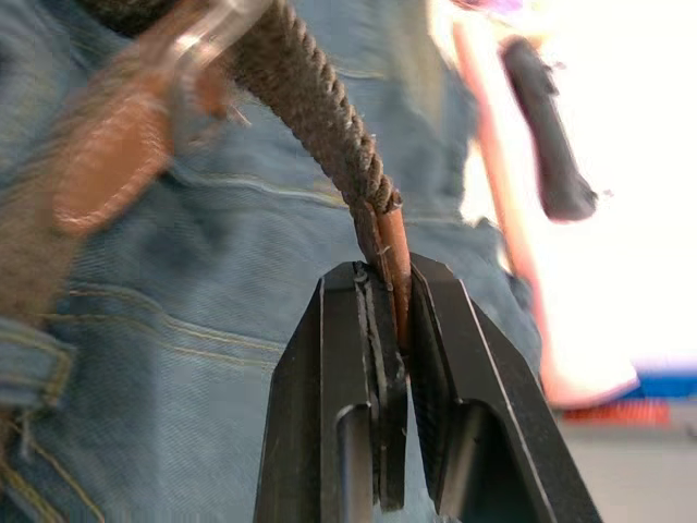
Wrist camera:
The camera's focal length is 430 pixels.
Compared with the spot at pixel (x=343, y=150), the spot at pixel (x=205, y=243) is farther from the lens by eight centimetres.
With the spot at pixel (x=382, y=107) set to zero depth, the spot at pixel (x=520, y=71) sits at twenty centimetres.
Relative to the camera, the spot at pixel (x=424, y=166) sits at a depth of thirty centimetres.
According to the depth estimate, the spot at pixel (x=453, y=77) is forty centimetres from the camera.
